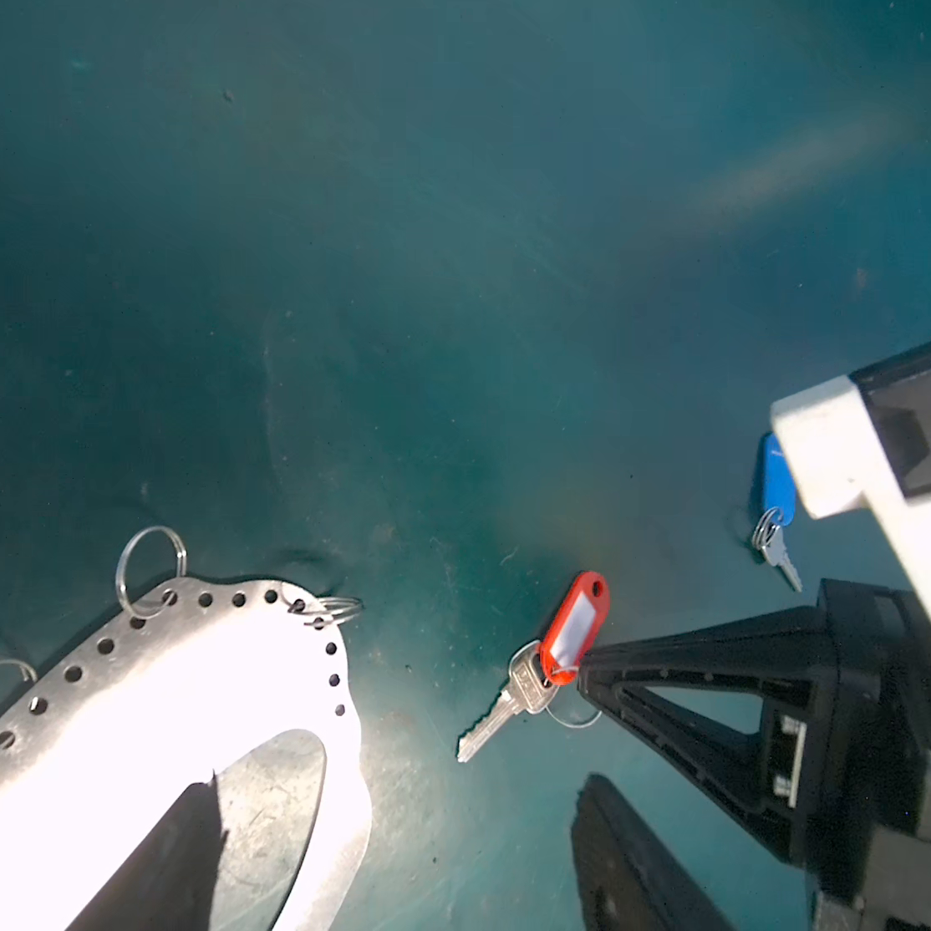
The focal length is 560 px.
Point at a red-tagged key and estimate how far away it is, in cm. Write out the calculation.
Pixel: (582, 615)
Edge pixels: (548, 679), (601, 575)
Size in the image = √((601 − 548)² + (679 − 575)²) = 117 px
Real size ≈ 4.8 cm
Depth = focal length × real size ÷ size in the image = 560 × 4.8 ÷ 117 = 23.0 cm
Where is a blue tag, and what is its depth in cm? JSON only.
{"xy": [776, 497], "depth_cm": 29.7}
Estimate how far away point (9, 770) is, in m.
0.139
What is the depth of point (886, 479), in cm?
13.8
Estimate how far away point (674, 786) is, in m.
0.264
